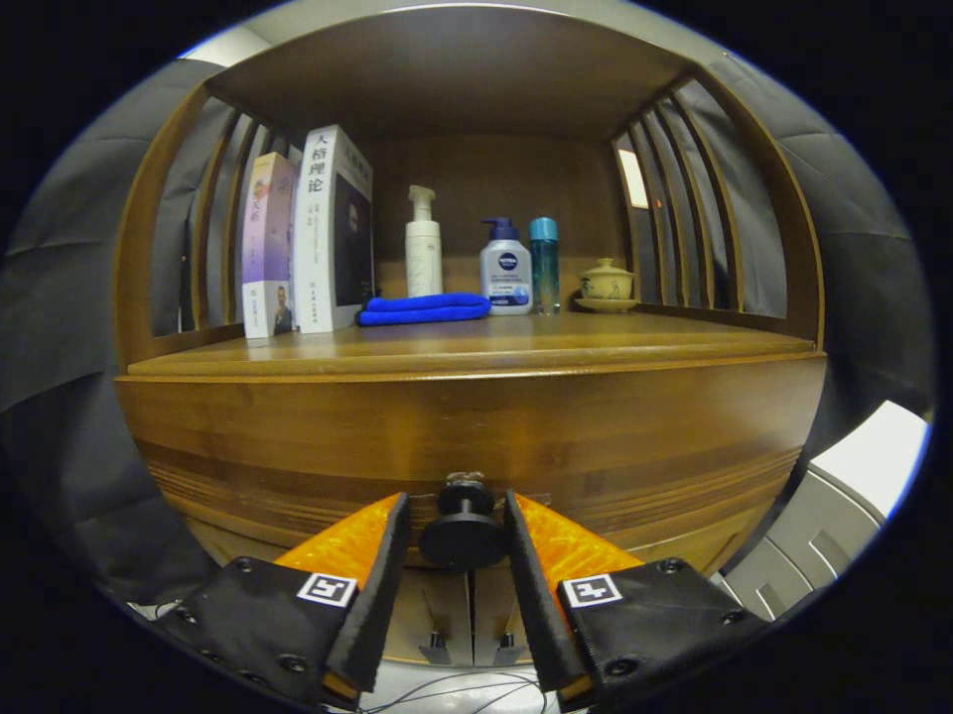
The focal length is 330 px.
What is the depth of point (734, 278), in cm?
22.3
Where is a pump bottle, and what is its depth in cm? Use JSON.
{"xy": [506, 268], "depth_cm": 35.0}
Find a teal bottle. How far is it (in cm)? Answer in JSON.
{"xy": [545, 263], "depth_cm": 36.2}
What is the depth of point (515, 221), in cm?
43.6
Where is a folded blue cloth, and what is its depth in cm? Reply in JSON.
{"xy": [424, 308], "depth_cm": 31.2}
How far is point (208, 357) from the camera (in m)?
0.166
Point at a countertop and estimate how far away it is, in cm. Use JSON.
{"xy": [467, 349], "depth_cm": 15.7}
